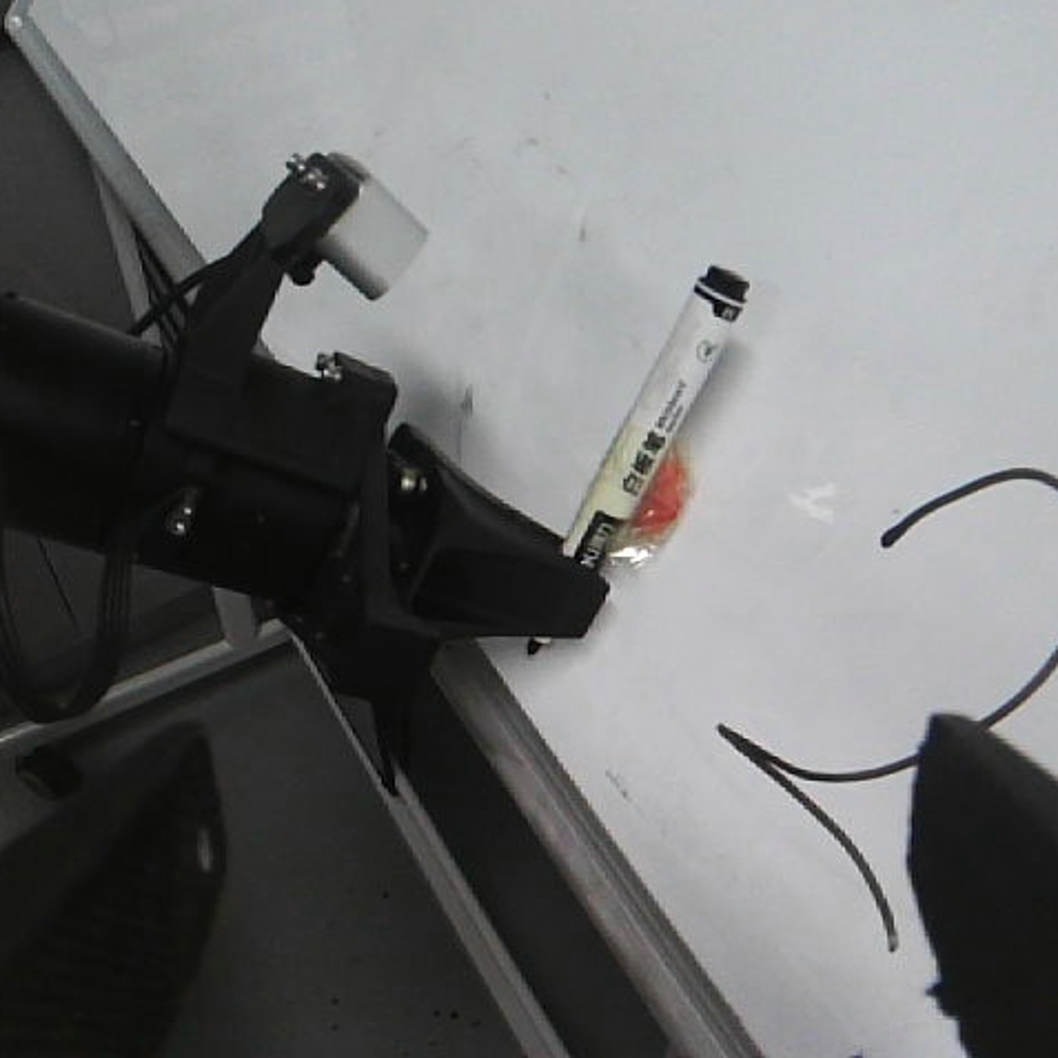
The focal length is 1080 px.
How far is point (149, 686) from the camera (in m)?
1.340
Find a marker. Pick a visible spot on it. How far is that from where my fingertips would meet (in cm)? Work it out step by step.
Where the fingertips would meet: pixel (585, 797), depth ≈ 11.7 cm
Marker: pixel (690, 353), depth ≈ 31.9 cm
Forward = object depth - fingertip depth = 31.9 - 11.7 = 20.2 cm
Right of the fingertips ≈ 3.2 cm
Down from the fingertips ≈ -7.6 cm
Total distance = √(forward² + right² + down²) = √(20.2² + 3.2² + (-7.6)²) = 21.8 cm
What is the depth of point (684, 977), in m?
0.307
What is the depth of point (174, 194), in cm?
57.0
